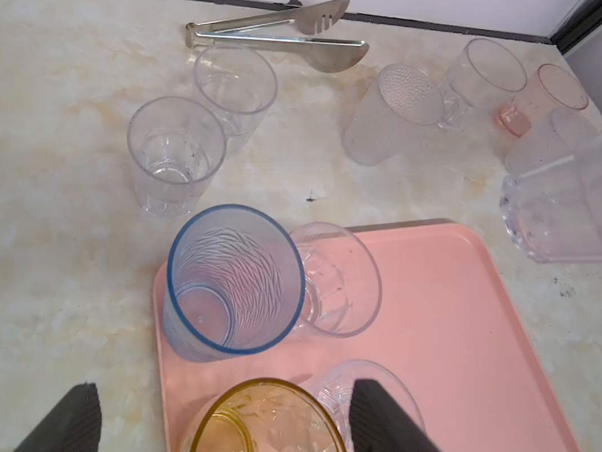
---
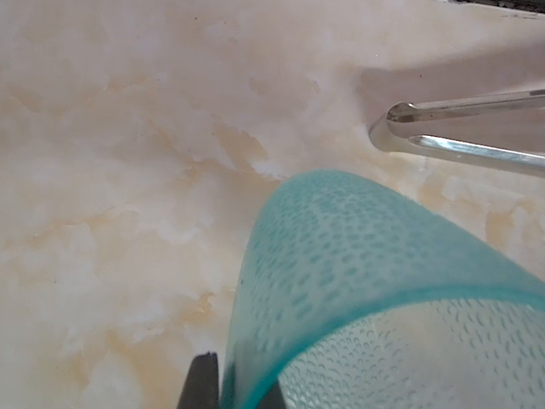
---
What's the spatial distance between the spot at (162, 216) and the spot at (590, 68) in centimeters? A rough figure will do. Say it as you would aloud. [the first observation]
eighty-five centimetres

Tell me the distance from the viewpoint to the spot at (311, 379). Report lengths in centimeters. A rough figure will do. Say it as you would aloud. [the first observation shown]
thirty-six centimetres

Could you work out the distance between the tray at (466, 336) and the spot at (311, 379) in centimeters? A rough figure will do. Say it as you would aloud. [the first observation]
eighteen centimetres

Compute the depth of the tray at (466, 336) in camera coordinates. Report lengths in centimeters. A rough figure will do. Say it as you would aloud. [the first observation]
forty-five centimetres

